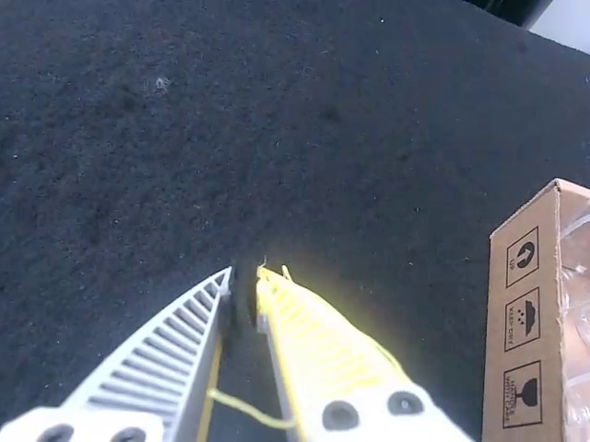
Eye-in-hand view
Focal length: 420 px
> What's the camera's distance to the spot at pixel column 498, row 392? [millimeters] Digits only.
181
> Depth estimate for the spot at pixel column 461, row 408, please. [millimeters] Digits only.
182
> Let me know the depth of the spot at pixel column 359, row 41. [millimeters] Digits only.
306
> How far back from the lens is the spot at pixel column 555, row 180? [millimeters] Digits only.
196
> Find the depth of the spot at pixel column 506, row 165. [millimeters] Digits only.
267
